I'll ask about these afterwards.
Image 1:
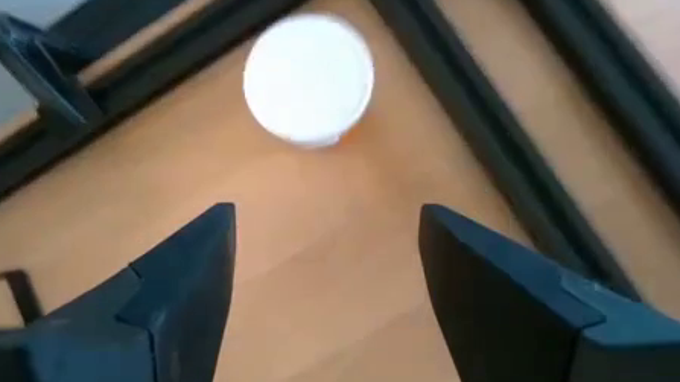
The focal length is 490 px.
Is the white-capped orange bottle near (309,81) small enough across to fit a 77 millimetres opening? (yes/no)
Yes.
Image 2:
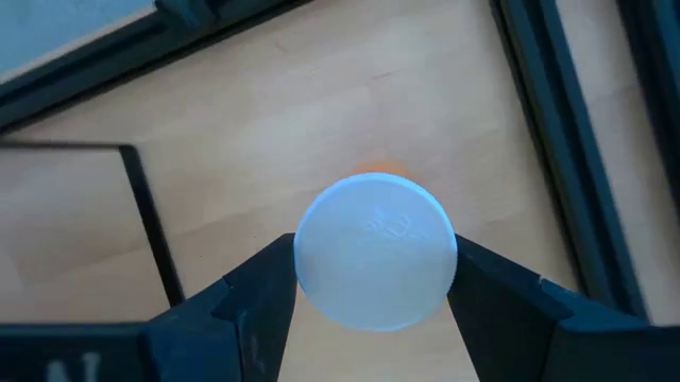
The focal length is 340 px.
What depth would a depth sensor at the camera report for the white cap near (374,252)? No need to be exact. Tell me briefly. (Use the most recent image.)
Approximately 92 millimetres.
